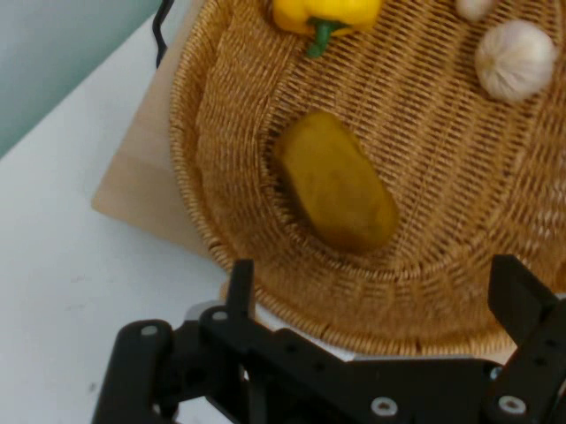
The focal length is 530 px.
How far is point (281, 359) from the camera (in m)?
0.112
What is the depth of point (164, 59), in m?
0.389
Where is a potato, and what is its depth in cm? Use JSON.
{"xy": [340, 186], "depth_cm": 31.6}
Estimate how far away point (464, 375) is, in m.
0.110
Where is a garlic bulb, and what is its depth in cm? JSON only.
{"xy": [516, 60], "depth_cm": 33.2}
